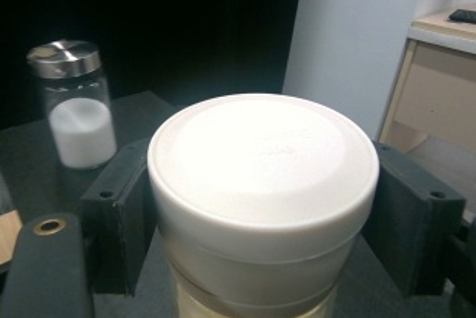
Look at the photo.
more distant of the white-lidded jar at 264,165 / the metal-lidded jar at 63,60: the metal-lidded jar
